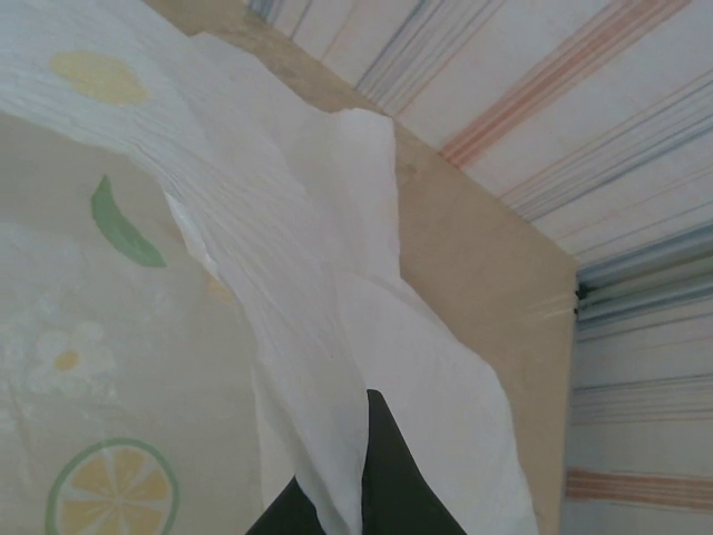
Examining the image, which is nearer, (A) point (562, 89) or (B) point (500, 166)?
(A) point (562, 89)

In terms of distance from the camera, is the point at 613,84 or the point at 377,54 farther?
the point at 377,54

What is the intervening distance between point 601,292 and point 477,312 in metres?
0.244

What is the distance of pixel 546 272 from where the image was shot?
563mm

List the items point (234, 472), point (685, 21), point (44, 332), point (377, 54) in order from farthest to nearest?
point (377, 54) → point (685, 21) → point (234, 472) → point (44, 332)

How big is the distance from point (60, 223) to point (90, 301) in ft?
0.187

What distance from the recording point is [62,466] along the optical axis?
0.259 metres

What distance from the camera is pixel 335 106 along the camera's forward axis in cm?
47.2

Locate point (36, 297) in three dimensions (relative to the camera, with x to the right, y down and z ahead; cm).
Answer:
(-19.5, 2.0, 26.6)

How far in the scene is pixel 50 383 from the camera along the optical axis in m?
0.257

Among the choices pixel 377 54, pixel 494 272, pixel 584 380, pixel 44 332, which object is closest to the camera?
pixel 44 332

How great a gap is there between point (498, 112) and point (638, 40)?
0.133 m

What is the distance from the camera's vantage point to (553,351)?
0.519m

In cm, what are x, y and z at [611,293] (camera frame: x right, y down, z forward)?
(35.1, 3.9, 59.4)

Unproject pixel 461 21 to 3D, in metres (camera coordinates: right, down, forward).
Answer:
(0.100, -0.225, 0.403)

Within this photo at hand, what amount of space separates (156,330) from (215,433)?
7.9 centimetres

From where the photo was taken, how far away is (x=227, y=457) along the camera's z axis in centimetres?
29.3

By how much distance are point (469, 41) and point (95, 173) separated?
1.131 feet

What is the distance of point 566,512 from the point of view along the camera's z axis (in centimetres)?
50.3

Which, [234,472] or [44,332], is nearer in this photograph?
[44,332]

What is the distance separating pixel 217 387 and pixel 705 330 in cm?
51.2

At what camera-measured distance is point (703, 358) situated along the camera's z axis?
1.526ft

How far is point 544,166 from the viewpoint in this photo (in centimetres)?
50.1
